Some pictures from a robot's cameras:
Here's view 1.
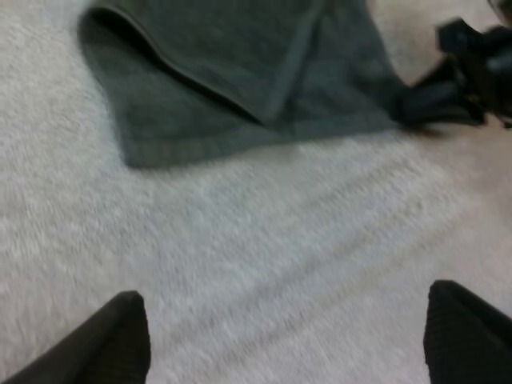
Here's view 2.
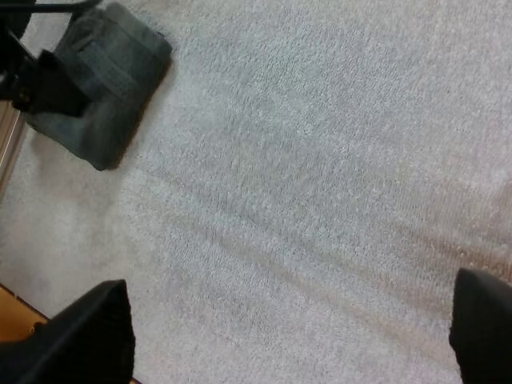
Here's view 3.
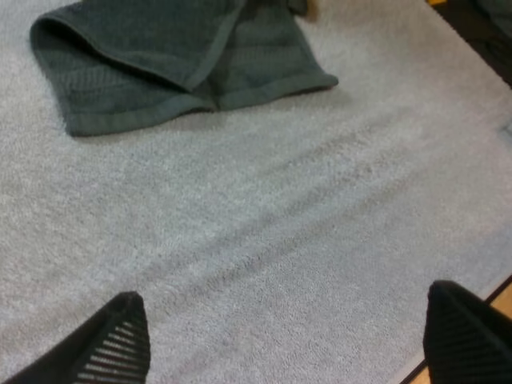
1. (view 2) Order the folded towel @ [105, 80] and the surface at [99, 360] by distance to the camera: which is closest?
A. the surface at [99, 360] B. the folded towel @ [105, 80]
A
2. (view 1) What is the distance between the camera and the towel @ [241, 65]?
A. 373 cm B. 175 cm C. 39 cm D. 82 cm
C
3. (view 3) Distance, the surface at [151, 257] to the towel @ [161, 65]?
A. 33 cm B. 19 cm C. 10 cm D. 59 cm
B
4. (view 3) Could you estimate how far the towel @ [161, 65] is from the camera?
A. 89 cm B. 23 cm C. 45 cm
C
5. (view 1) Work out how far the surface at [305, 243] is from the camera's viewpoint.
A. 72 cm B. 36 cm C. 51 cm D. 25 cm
B
